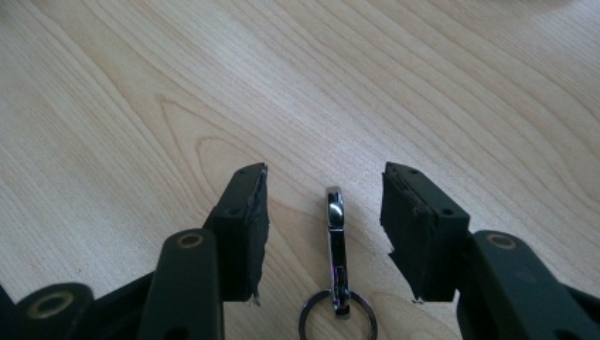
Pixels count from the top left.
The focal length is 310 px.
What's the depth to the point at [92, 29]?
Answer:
I'd say 157 millimeters.
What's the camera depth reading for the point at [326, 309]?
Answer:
Around 120 millimeters.
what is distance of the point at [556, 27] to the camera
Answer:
152 millimeters from the camera.
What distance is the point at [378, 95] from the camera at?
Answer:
It's 143 millimeters away.
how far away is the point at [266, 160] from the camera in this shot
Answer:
Estimated at 136 millimeters.
